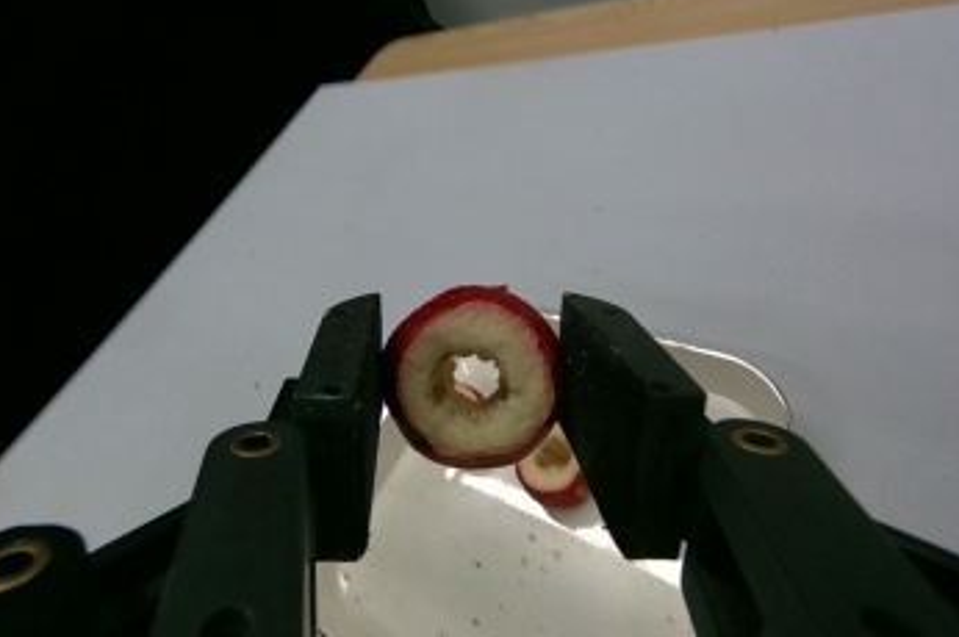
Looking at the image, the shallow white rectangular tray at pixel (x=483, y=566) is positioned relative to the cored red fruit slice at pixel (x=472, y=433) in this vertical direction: down.
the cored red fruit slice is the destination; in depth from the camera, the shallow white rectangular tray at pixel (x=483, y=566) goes closer
